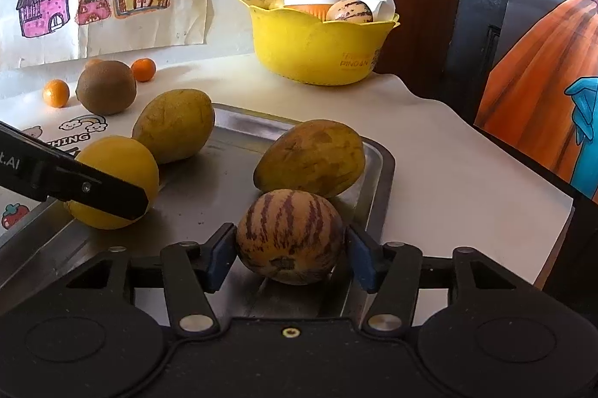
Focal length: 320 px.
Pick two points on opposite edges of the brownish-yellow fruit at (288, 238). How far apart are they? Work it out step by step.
Real size ~ 3.9 cm
Endpoints: (275, 279), (304, 192)
Size in pixels = sqrt((304 - 275)**2 + (279 - 192)**2) = 92 px
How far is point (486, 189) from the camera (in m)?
0.26
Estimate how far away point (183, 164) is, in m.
0.24
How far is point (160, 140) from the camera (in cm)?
22.0
